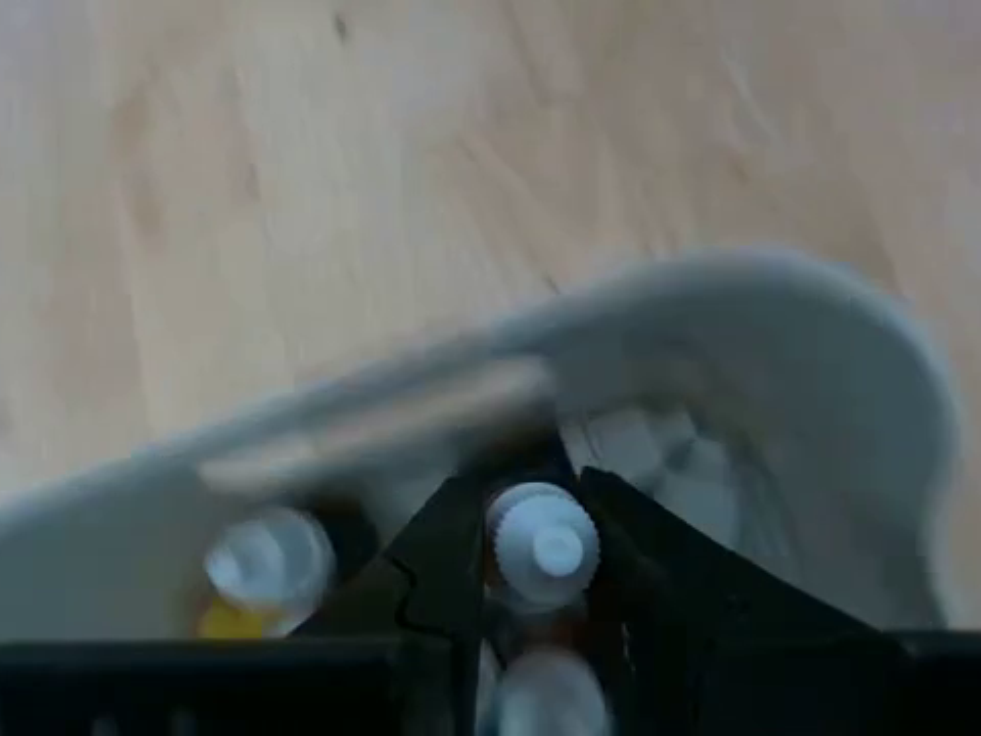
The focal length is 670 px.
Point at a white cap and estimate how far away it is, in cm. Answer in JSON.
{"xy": [546, 534], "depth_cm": 8.3}
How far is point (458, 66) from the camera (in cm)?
16.7
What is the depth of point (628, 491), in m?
0.10
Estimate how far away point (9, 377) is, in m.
0.19
